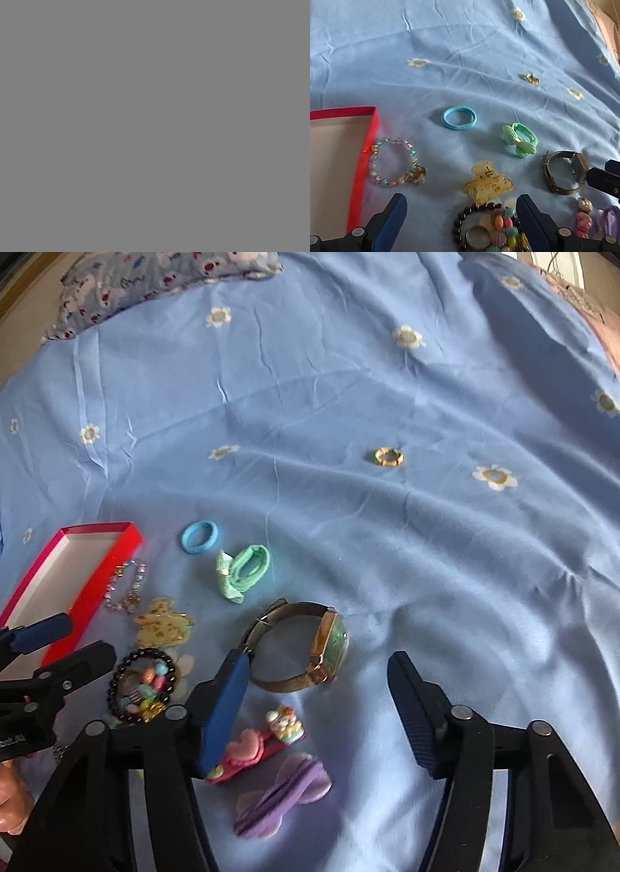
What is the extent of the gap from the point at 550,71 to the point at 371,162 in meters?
0.431

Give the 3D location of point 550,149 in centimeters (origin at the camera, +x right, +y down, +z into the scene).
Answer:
(10.9, 2.7, 20.5)

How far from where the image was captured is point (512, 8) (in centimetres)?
41.2

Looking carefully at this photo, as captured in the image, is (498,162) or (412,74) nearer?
(498,162)

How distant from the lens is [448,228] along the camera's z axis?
0.131 meters

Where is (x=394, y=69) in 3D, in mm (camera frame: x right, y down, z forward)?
(-130, -109, 299)

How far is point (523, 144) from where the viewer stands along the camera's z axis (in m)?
0.183

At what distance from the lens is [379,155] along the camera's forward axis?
181 millimetres

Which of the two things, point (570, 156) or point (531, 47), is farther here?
point (531, 47)

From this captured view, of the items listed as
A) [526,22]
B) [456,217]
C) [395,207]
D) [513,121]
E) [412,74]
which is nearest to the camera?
[395,207]

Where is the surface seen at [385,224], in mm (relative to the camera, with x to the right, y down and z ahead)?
(-40, 47, 70)

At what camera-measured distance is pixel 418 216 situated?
0.136 metres

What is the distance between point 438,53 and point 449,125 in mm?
209

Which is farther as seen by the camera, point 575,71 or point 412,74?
point 575,71

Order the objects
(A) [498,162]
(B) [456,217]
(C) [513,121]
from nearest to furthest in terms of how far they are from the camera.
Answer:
(B) [456,217] → (A) [498,162] → (C) [513,121]

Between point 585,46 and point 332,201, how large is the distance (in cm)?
71.3

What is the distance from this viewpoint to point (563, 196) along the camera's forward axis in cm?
15.8

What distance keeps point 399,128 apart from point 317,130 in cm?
13.4

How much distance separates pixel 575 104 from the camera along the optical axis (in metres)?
0.290

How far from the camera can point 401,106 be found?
0.758 feet

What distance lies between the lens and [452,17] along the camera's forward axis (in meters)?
0.381

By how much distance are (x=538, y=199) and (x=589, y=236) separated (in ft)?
0.239

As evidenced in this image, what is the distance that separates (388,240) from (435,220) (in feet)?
0.237
